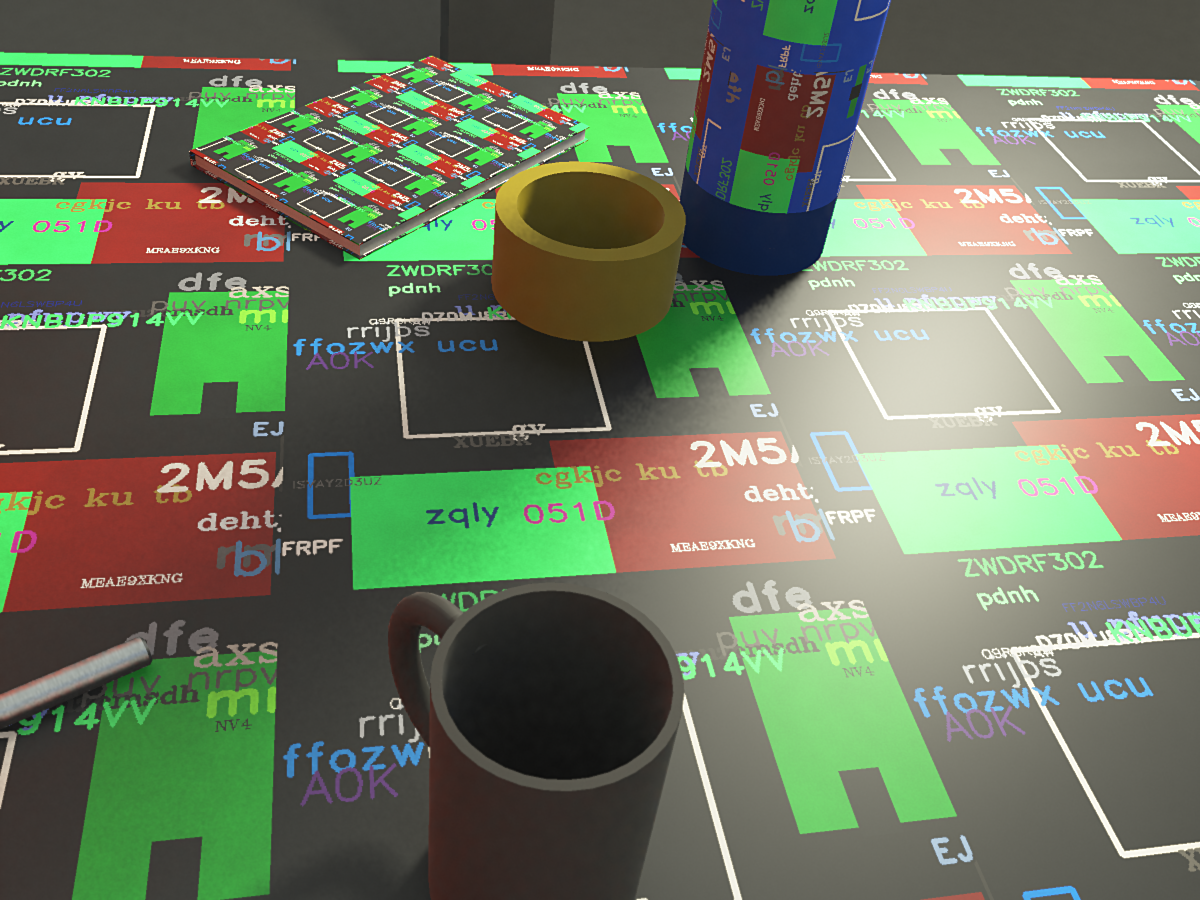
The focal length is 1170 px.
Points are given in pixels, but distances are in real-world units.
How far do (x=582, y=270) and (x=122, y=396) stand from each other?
21.9cm

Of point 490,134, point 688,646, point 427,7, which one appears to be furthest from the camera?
point 427,7

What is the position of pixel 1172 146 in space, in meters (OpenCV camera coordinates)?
(0.411, -0.218, 0.836)

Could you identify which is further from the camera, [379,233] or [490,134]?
[490,134]

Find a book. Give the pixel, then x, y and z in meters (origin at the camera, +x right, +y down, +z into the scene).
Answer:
(389, 153), at (-0.125, -0.176, 0.692)

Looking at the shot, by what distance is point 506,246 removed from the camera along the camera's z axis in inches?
22.79

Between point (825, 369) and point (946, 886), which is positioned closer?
point (946, 886)

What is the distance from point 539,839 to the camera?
0.975 feet

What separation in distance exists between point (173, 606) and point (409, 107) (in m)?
0.409

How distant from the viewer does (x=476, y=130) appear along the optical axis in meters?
0.725

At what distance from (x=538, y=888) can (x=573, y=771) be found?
74 millimetres

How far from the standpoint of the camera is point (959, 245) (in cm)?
70.0

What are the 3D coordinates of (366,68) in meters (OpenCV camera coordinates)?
(-0.160, -0.261, 0.796)

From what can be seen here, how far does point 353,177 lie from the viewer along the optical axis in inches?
26.27

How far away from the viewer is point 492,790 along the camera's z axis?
0.289 m

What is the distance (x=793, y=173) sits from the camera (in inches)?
24.06

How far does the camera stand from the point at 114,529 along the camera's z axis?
46.5cm
